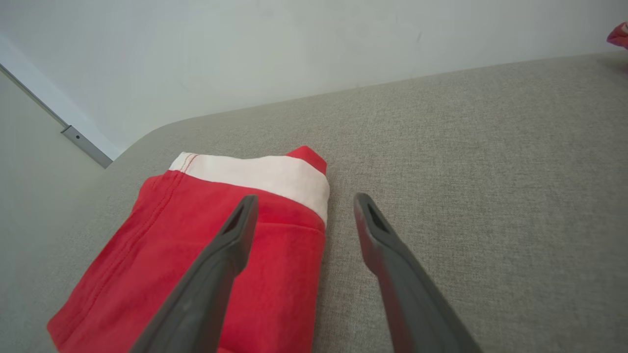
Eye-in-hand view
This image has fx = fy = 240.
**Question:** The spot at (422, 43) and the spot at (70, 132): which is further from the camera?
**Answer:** The spot at (70, 132), I'd say.

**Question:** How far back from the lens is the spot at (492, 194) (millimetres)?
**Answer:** Around 135 millimeters.

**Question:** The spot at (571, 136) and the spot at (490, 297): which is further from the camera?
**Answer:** the spot at (571, 136)

